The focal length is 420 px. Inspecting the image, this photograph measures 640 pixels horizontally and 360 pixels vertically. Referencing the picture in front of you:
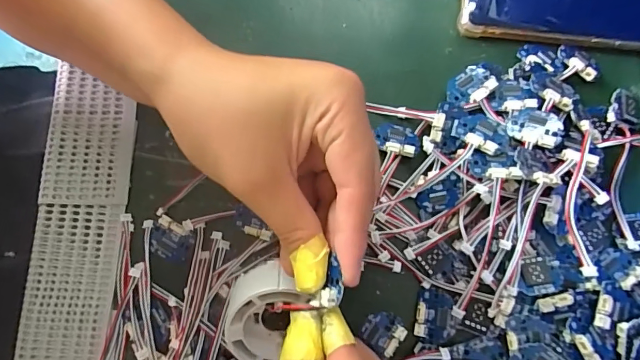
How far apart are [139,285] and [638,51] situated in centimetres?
34.8

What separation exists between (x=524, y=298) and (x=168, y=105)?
211 millimetres

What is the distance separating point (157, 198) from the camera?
0.835ft

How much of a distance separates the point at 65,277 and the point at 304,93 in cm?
18.8

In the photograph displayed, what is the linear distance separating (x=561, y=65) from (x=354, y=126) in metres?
0.188

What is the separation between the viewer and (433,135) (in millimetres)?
244

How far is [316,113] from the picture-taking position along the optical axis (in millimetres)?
159

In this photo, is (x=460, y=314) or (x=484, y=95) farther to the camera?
(x=484, y=95)

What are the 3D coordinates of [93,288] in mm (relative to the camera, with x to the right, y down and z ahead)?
(-132, 63, 242)

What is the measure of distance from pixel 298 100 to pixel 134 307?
16.4 centimetres

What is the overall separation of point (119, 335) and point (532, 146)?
0.842 feet

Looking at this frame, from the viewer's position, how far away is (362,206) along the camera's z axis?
0.162 m

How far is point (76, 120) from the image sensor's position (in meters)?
0.264

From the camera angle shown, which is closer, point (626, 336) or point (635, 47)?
point (626, 336)

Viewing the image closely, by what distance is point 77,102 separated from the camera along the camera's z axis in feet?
0.866

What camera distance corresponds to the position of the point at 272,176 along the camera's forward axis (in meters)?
0.165

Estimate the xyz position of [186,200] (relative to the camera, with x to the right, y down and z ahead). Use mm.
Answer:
(-83, 13, 257)

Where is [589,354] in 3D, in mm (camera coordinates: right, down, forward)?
(143, 92, 221)

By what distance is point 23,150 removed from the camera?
30.7cm

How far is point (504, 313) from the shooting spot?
23.0 cm
